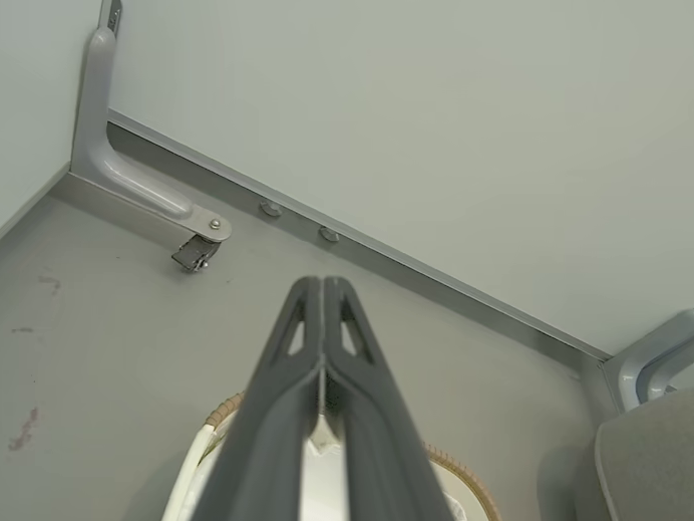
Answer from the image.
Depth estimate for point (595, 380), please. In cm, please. I'd estimate 91.6 centimetres.
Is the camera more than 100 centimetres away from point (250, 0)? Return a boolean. false
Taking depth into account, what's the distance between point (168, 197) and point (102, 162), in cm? 8.6 centimetres
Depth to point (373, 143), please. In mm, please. Approximately 660 millimetres.
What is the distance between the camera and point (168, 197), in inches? Its depth is about 23.5 inches.
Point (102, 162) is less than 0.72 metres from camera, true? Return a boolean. true
